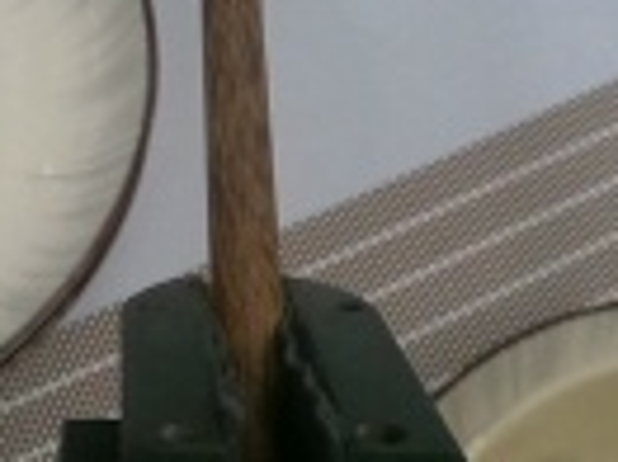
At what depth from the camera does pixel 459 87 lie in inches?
11.19

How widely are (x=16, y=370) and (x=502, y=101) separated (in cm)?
14.6

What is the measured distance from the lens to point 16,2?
248 millimetres

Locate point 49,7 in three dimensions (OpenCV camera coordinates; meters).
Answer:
(-0.063, -0.054, 0.246)

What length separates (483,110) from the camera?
28.3 cm

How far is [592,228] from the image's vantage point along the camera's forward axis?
0.275 meters

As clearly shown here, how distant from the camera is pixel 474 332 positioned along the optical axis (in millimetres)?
257

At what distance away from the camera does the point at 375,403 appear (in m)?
0.084

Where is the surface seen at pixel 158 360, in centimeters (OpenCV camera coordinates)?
(-1.4, 1.2, 9.0)

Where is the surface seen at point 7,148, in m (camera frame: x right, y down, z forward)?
(-0.071, -0.020, 0.235)

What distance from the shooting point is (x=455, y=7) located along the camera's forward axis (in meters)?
0.295

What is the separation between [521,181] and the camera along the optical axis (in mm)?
277

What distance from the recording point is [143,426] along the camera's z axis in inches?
3.09
